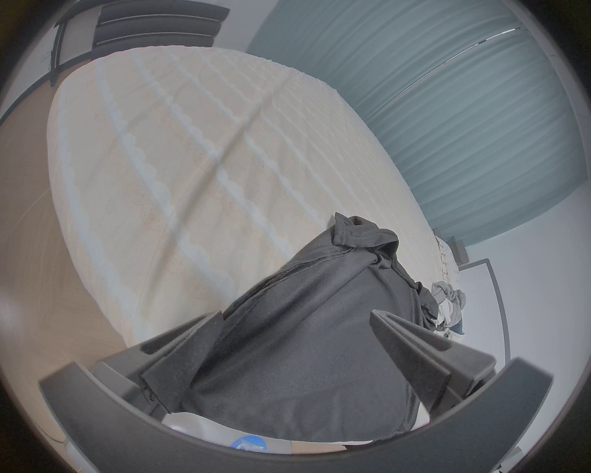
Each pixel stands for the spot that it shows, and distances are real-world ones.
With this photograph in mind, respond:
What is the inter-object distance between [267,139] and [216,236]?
18.2 centimetres

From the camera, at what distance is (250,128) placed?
215 mm

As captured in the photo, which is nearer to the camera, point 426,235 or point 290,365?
point 290,365

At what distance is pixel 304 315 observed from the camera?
0.159 m

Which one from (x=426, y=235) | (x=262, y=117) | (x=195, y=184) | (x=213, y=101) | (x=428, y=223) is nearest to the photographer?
(x=195, y=184)

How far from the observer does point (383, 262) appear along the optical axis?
28.1 cm

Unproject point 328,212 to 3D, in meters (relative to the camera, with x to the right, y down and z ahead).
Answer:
(0.054, -0.039, 0.256)

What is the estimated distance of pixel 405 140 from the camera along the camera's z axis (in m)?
1.105

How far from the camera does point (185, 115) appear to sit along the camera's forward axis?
0.150 m

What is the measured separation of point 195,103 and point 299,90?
44.6 cm

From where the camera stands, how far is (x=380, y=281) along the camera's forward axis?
275 mm

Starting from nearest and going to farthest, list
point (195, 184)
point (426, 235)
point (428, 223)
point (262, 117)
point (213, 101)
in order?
point (195, 184) → point (213, 101) → point (262, 117) → point (426, 235) → point (428, 223)

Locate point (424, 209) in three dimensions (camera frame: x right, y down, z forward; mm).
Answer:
(1328, -277, 1342)

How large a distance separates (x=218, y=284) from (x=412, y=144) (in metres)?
1.702

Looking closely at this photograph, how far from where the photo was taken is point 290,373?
126 mm

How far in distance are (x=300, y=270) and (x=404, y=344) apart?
135mm

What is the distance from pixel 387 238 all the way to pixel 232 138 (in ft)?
0.863

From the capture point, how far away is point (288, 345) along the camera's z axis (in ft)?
0.449

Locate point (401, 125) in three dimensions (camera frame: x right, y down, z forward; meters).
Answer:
(0.925, -0.967, 1.052)

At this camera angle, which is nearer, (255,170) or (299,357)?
(299,357)

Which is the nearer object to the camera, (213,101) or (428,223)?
(213,101)

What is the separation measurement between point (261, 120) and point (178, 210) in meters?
0.219

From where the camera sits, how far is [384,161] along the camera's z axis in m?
0.770
